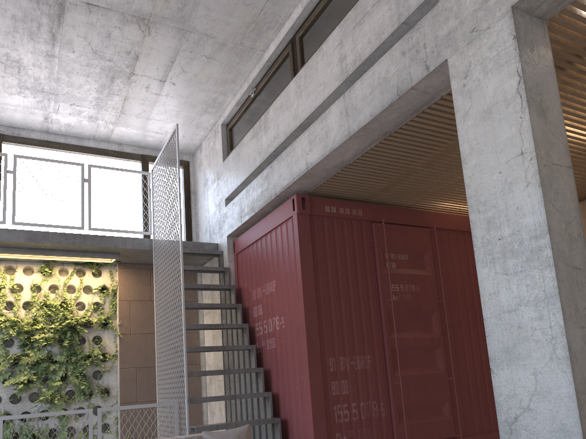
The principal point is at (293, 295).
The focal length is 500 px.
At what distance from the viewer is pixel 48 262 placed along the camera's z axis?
728 centimetres

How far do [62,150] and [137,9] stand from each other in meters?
3.14

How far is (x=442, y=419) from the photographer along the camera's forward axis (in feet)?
19.6

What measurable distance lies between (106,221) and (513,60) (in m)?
6.40

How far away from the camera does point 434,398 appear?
236 inches

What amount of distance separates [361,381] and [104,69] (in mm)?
4933

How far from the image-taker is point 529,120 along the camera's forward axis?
2.90 metres

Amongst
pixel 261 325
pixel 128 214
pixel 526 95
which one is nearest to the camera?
pixel 526 95

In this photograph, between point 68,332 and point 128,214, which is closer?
point 68,332

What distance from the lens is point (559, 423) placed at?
2.70 metres

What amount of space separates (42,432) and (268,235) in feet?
13.5

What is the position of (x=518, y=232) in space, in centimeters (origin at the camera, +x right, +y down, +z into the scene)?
(132, -37, 295)

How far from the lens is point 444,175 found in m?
5.56

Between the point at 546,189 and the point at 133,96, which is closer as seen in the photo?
the point at 546,189

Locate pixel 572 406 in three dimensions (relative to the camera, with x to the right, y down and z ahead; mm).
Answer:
(1470, 588, 2639)

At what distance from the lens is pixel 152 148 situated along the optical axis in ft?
27.4

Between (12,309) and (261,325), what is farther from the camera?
(12,309)

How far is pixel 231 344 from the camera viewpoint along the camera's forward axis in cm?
693

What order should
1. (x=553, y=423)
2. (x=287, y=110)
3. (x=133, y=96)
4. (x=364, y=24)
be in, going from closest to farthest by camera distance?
(x=553, y=423), (x=364, y=24), (x=287, y=110), (x=133, y=96)

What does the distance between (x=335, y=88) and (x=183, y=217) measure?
4.37m

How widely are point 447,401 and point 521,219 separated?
363cm

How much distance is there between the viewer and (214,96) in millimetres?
6997

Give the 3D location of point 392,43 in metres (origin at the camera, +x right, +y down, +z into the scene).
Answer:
(0.82, -2.08, 4.14)
